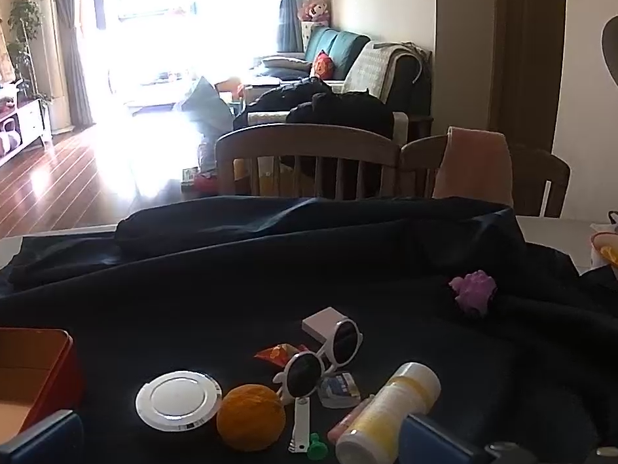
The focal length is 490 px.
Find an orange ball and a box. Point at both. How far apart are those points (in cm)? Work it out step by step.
Orange ball: pixel (251, 415), depth ≈ 36.1 cm
Box: pixel (11, 377), depth ≈ 46.2 cm
Gap across the image ≈ 24.7 cm
Depth gap = 46.2 − 36.1 = 10.1 cm
Straight-line distance = √(gap across the image² + depth gap²) = √(24.7² + 10.1²) = 26.7 cm
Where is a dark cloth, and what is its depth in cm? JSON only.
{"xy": [567, 368], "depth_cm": 40.9}
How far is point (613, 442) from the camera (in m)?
0.329
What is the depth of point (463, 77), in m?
1.886
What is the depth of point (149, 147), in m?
3.531
